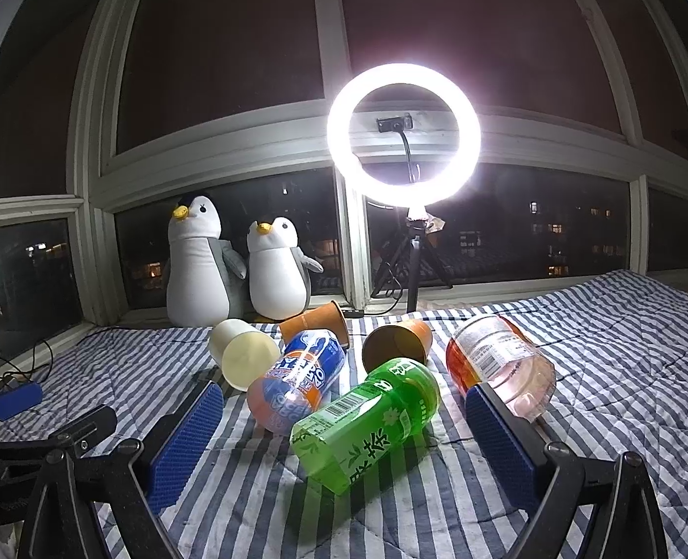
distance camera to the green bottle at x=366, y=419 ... 0.193 m.
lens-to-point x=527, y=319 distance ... 0.449 m.
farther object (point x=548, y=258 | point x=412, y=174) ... Point x=548, y=258.
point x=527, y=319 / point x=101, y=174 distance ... 1.068 m.
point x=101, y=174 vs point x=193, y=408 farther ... Point x=101, y=174.
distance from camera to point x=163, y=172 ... 0.596 m.
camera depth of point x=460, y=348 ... 0.264 m.
